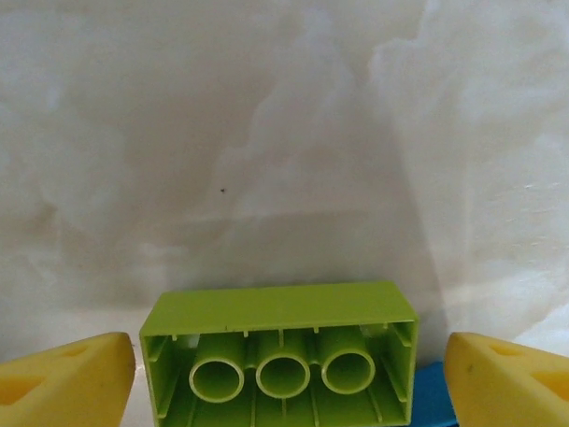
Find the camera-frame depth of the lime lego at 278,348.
8.8cm
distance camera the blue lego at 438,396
10.6cm
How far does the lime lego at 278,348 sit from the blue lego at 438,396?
5.4cm
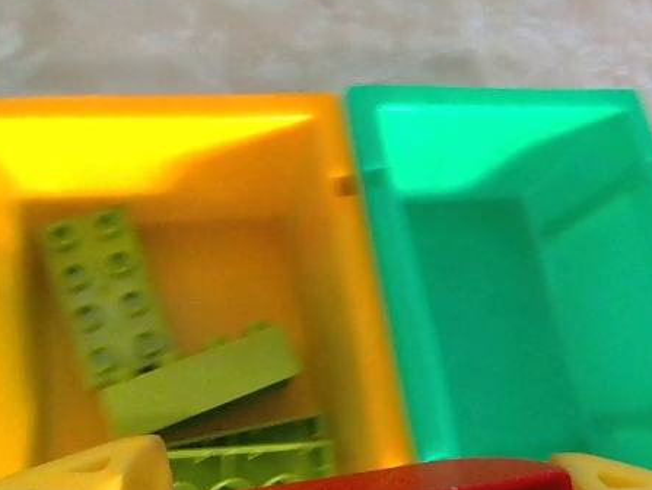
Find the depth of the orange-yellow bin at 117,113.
17.6cm
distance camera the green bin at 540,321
26.1cm
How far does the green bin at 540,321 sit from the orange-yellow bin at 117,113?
19.8cm
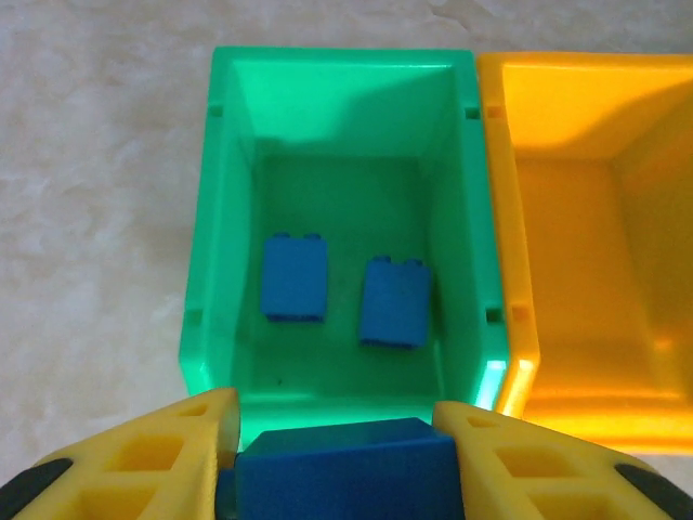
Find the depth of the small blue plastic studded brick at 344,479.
7.1cm
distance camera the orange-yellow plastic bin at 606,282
24.1cm
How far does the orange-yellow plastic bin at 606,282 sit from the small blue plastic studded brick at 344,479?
22.9cm
